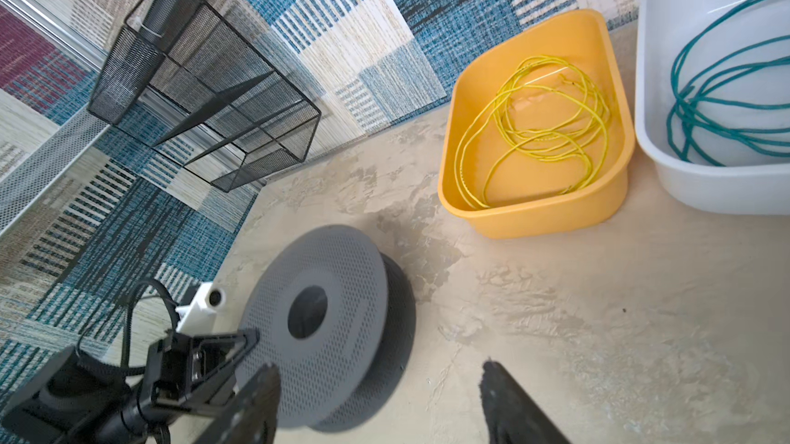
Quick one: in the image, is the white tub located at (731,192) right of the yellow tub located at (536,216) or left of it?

right

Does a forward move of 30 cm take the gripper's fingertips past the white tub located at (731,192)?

yep

